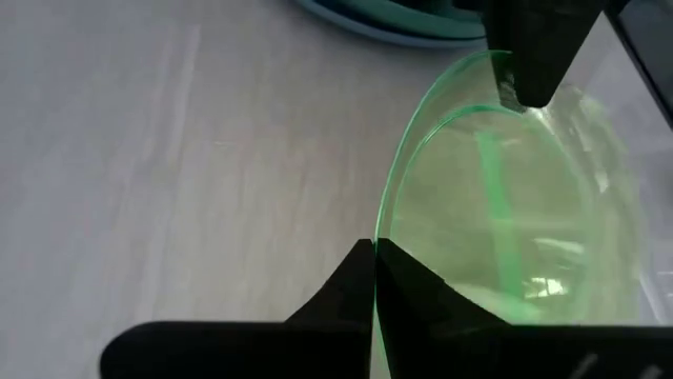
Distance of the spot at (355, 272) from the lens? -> 8 centimeters
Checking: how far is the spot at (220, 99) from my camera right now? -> 20 centimeters
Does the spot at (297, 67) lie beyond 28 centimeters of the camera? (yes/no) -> no
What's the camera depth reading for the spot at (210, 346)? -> 3 centimeters
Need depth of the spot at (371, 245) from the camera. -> 10 centimeters
